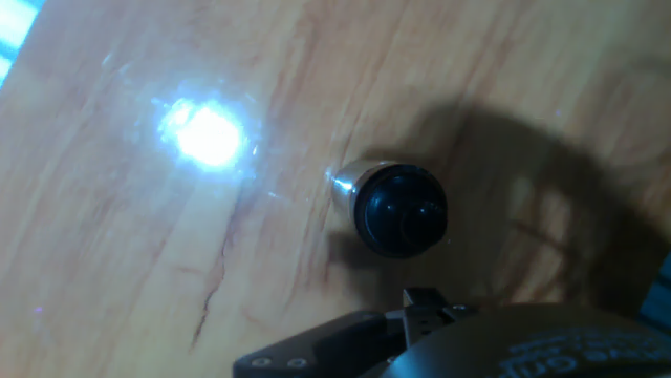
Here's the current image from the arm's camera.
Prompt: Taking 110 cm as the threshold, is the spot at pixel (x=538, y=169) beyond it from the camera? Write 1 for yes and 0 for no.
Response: 0

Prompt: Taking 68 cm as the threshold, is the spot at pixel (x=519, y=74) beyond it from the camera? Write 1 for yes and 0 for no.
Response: 0

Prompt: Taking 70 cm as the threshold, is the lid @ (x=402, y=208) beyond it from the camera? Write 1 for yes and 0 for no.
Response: 0

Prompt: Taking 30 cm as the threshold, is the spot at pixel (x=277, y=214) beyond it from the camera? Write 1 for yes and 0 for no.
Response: 1

